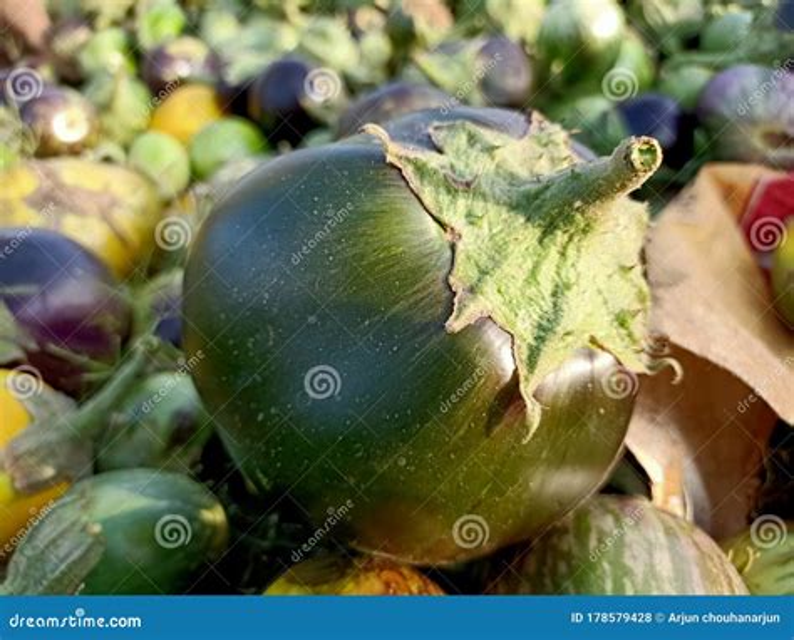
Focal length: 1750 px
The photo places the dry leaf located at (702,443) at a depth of 0.408 m.
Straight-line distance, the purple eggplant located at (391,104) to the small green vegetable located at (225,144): 0.097 m.
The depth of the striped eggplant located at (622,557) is 0.363 m.
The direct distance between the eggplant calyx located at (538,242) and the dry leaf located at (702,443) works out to 0.087 m.
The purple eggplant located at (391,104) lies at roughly 0.461 m from the camera.
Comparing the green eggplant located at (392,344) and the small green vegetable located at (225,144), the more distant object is the small green vegetable.
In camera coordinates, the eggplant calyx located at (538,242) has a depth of 0.347 m.
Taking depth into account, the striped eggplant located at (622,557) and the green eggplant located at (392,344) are 0.070 m apart.
